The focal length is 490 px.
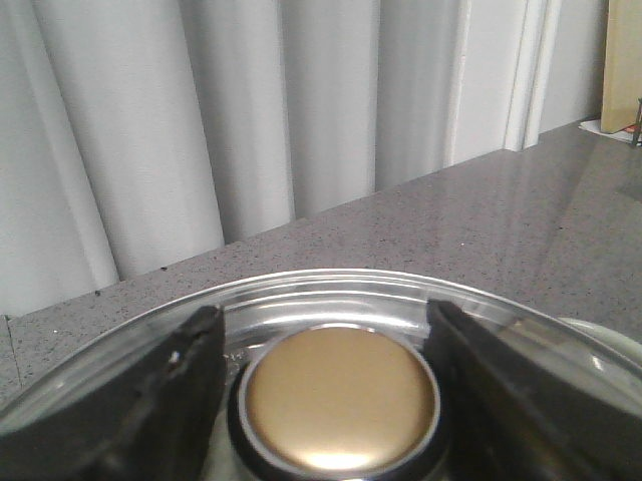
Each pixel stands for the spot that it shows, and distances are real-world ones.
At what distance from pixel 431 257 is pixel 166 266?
0.273m

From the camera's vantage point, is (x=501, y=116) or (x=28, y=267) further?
(x=501, y=116)

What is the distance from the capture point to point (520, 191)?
638 mm

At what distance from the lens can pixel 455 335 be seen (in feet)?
0.308

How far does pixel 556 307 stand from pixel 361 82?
0.322 m

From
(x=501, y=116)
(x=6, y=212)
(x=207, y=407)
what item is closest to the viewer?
(x=207, y=407)

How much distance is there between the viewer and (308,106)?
56.2 cm

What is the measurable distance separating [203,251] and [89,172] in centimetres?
13.6

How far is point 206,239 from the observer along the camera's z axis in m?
0.524

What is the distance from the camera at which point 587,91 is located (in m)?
0.868

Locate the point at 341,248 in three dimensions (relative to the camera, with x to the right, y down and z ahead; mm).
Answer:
(21, 29, 521)

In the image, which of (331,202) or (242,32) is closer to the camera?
(242,32)

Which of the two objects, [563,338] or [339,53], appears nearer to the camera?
[563,338]

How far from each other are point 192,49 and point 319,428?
0.450m

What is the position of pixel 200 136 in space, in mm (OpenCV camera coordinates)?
(-118, -81, 480)

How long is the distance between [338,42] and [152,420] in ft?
1.745

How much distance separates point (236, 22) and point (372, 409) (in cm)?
44.3

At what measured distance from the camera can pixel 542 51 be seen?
2.399 feet

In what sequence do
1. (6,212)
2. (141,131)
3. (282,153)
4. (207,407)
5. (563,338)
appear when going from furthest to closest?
(282,153)
(141,131)
(6,212)
(563,338)
(207,407)

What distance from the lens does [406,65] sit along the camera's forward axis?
624mm

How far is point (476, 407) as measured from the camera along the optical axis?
0.080m

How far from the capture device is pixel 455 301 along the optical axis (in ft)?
0.670

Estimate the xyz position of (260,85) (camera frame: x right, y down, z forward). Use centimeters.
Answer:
(-6.2, -13.6, 49.9)
